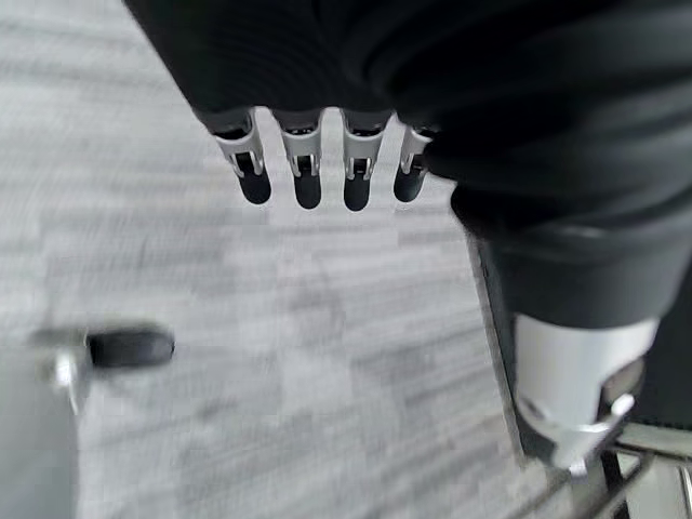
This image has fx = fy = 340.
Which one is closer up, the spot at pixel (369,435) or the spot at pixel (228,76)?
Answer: the spot at pixel (228,76)
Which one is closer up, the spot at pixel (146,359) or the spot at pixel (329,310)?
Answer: the spot at pixel (146,359)
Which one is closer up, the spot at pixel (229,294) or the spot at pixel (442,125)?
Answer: the spot at pixel (442,125)
